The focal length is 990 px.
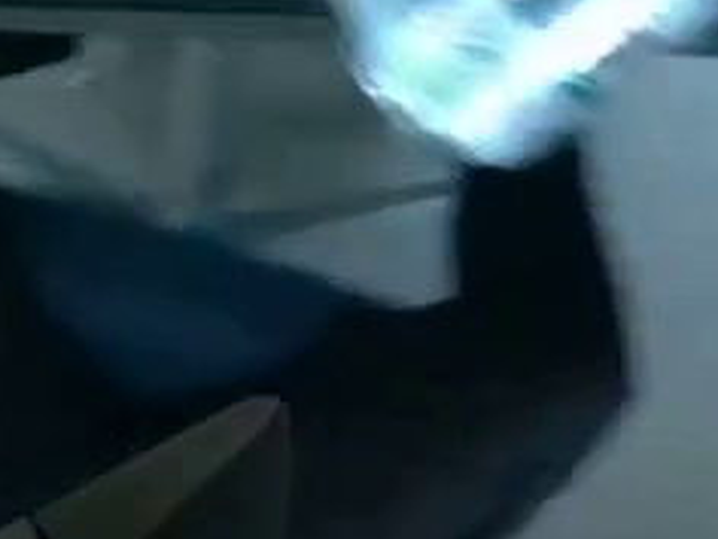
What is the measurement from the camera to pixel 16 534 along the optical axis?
0.075m

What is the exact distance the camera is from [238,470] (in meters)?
0.090

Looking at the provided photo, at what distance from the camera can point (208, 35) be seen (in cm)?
25.2

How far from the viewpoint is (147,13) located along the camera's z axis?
9.82 inches

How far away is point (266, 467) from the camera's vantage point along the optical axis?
0.098 meters
